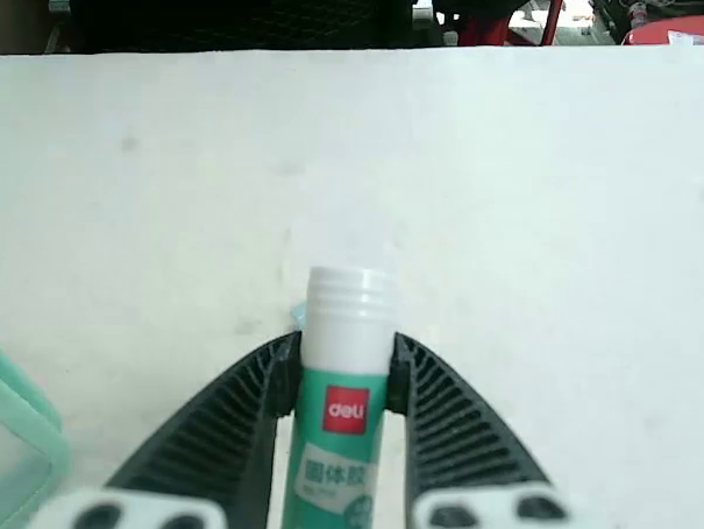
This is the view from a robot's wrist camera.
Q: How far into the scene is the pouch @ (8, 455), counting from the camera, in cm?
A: 23.5 cm.
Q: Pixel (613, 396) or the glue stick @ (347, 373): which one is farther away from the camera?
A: Pixel (613, 396).
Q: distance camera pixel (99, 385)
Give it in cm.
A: 25.8 cm.
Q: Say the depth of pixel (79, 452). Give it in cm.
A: 23.7 cm.
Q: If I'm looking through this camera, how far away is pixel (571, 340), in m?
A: 0.286 m.
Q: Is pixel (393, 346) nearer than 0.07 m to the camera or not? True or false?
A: False.
